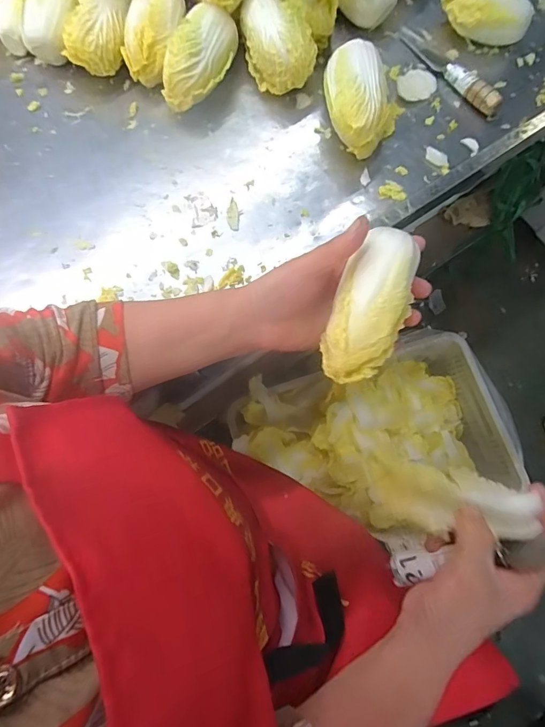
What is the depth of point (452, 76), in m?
0.56
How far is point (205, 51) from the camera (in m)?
0.52
